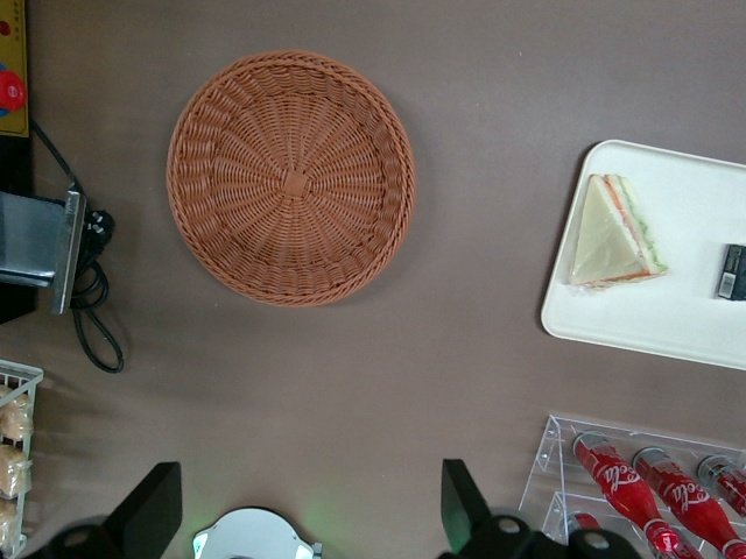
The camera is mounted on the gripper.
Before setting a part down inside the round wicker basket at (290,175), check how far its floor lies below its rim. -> 4.7 cm
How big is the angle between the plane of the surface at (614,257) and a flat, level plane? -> 80°
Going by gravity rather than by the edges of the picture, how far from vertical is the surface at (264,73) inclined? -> 33°
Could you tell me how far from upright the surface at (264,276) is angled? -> 42°
